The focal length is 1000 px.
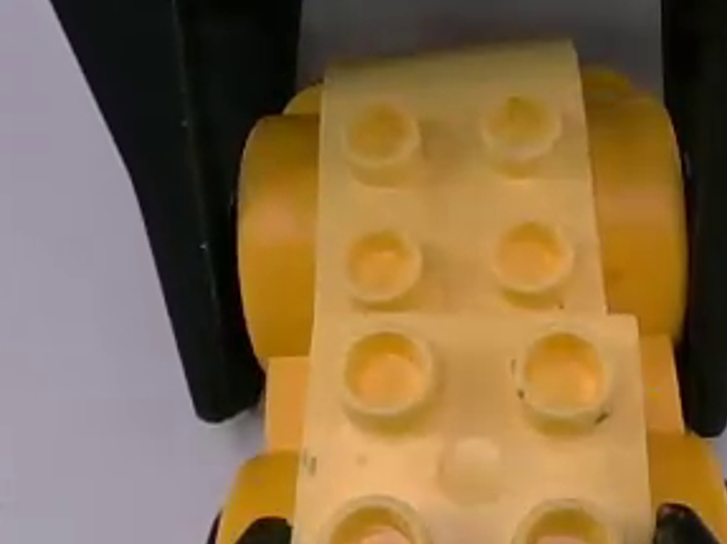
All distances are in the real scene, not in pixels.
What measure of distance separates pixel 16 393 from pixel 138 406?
1.9 centimetres

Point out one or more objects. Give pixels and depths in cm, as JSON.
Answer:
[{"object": "light yellow studded brick", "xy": [472, 451], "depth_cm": 9.3}]

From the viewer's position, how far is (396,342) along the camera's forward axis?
0.099m

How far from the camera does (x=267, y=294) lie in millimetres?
121

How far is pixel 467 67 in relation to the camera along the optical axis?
0.119 metres

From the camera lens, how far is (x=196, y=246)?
0.397 ft

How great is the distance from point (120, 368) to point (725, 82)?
3.80 inches

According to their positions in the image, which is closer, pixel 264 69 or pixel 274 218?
pixel 274 218

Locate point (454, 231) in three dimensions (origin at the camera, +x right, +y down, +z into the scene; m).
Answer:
(0.010, -0.004, 0.109)

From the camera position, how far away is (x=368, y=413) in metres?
0.094

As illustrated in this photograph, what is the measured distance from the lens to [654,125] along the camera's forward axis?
0.116 m

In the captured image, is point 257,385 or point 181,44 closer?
point 181,44

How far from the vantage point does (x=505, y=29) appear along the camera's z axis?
0.168 meters

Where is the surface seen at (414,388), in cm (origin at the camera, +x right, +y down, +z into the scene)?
(0.5, 1.1, 9.7)

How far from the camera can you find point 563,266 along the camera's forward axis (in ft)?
0.340

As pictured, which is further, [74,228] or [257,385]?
[74,228]

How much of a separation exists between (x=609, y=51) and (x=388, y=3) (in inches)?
1.57
